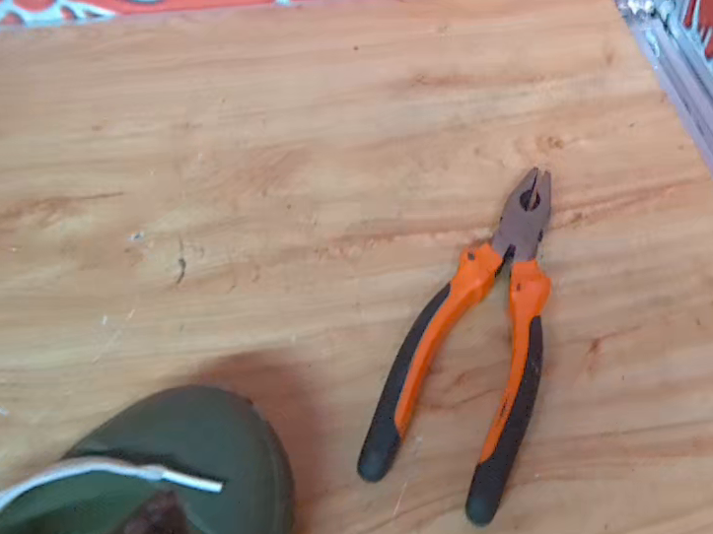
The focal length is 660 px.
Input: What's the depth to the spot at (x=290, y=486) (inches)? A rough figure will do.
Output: About 11 inches
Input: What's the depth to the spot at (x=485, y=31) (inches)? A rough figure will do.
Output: About 18 inches
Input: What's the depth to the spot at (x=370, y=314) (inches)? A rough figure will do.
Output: About 13 inches
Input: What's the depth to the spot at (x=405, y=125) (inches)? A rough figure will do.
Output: About 16 inches
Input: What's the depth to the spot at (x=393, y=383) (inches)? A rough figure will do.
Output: About 12 inches
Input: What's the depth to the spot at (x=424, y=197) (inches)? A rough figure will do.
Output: About 14 inches
